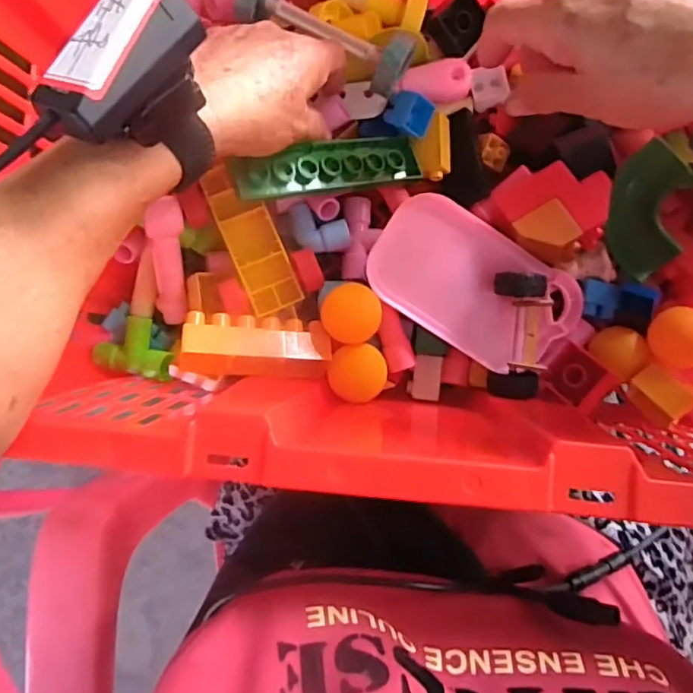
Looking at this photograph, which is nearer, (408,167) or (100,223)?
(100,223)

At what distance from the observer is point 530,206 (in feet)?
1.159

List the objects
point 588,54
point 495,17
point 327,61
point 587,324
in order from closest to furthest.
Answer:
point 588,54 → point 495,17 → point 327,61 → point 587,324

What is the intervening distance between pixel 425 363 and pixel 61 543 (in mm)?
262

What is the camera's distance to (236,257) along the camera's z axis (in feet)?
1.188

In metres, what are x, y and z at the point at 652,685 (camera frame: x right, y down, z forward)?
(0.128, 0.141, 0.254)

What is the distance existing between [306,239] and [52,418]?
0.181m

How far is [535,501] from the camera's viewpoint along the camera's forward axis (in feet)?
0.802

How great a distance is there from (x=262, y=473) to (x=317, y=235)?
0.565 ft

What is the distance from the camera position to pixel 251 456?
25.5 cm

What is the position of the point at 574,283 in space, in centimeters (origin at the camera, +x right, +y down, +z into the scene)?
(14.5, -4.1, 36.9)

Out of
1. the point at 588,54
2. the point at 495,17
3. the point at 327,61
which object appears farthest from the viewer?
the point at 327,61

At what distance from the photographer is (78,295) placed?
257mm

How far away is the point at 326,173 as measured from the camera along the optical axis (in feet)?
1.156

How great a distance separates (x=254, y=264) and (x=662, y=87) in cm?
23.4

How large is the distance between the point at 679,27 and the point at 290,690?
29.8 centimetres

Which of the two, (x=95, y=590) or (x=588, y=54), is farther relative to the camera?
(x=95, y=590)

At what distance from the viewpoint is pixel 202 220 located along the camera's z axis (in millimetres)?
355

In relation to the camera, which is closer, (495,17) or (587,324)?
(495,17)

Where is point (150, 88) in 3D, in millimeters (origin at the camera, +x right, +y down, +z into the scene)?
(-79, -104, 229)

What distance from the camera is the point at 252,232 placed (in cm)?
36.2

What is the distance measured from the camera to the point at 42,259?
0.237m

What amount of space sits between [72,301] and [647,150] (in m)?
0.322
